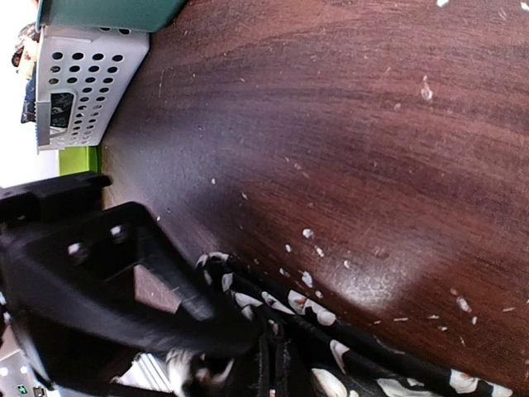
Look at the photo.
the green compartment tray at (76, 160) left-right offset from the fingertips: 25.2 centimetres left
forward distance from the jaw tips along the approach axis to the white basket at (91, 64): 12.4 centimetres
the white basket left-right offset from the fingertips: 13.2 centimetres left
approach-axis distance from the jaw tips to the green compartment tray at (76, 160): 23.3 centimetres
